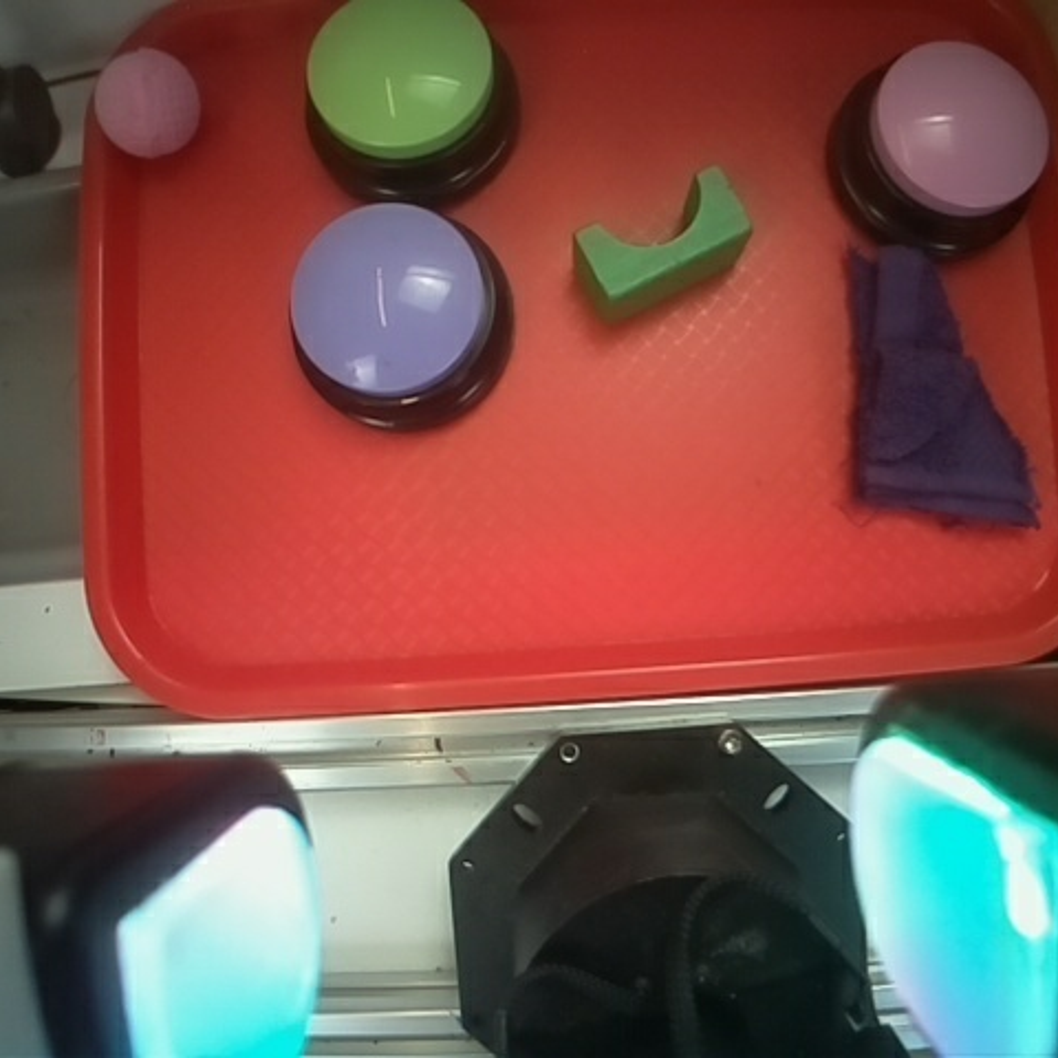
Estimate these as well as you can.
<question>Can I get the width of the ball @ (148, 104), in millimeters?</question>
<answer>roughly 41 mm</answer>
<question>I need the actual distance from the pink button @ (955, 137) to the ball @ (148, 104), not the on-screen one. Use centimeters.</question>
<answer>roughly 32.8 cm</answer>
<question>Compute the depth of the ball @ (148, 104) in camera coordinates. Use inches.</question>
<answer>roughly 10.7 in</answer>
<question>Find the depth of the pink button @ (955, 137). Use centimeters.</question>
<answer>roughly 28.8 cm</answer>
